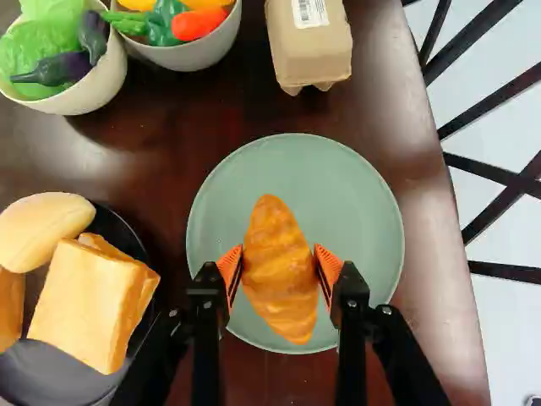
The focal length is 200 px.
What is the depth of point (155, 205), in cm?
26.4
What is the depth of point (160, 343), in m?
0.101
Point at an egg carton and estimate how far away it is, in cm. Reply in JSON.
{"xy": [310, 42], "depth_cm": 22.1}
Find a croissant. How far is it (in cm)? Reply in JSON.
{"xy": [277, 284], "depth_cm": 15.5}
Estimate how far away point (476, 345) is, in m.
0.232
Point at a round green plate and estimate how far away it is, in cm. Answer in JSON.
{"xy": [356, 212], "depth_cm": 25.0}
